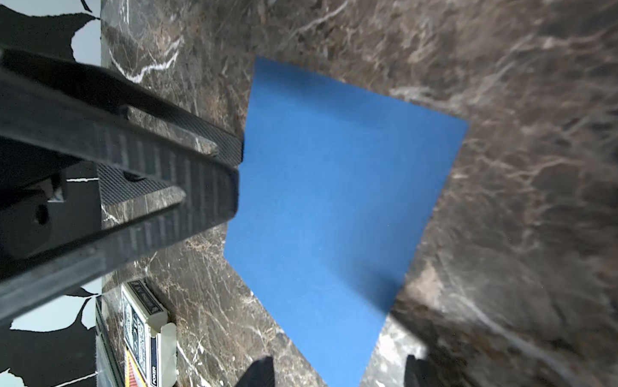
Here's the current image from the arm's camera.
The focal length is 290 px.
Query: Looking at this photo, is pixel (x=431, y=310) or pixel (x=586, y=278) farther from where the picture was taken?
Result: pixel (x=431, y=310)
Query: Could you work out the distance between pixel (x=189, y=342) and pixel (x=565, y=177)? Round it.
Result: 28 centimetres
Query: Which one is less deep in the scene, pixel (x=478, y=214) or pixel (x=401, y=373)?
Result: pixel (x=478, y=214)
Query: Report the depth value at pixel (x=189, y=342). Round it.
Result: 25 centimetres
